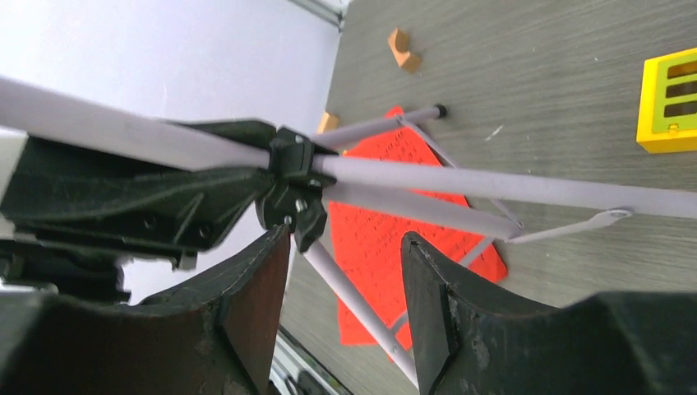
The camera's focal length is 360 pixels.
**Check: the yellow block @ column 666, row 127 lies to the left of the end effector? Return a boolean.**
false

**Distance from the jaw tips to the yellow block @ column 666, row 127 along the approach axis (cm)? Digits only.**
11.3

